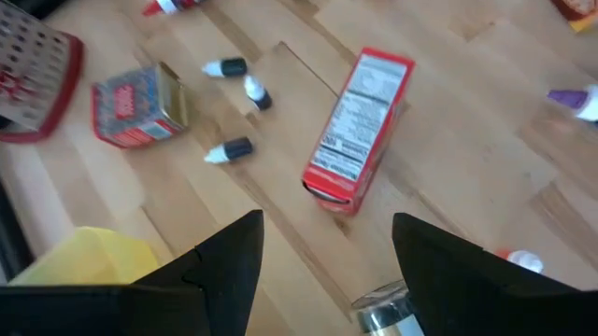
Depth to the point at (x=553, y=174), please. 25.7 cm.
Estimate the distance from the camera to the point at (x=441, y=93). 29.3 cm.
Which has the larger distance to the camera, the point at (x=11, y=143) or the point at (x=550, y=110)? The point at (x=11, y=143).
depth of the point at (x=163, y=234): 30.6 cm.
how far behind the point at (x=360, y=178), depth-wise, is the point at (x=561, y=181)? 4.1 cm.
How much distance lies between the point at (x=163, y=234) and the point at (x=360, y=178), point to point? 21.3 cm.
